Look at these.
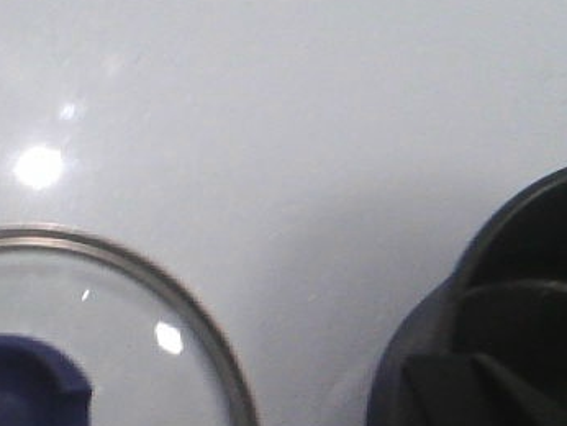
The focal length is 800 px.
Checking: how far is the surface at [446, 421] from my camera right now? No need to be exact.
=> 0.10 meters
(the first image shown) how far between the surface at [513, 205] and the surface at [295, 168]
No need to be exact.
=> 0.11 meters
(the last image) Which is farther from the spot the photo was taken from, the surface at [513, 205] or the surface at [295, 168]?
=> the surface at [295, 168]
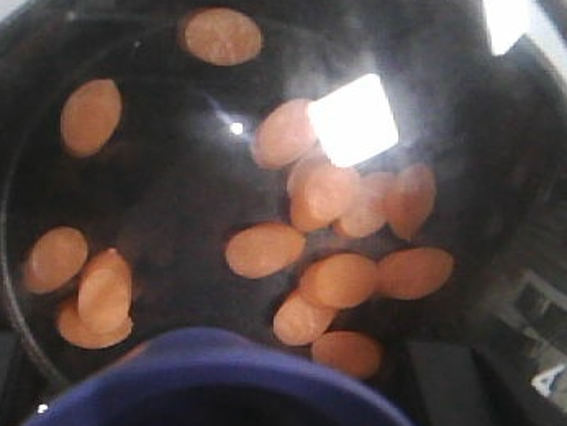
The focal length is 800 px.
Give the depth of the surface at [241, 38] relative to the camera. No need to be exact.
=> 0.25 meters
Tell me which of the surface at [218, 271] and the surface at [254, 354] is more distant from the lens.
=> the surface at [218, 271]
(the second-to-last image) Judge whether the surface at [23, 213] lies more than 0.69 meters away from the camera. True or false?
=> false
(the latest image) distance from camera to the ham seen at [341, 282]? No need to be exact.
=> 0.27 meters
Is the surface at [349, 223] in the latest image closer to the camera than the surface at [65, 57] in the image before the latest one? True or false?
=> true
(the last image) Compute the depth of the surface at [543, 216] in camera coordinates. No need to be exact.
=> 0.23 meters
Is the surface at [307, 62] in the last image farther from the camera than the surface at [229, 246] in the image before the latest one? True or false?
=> false
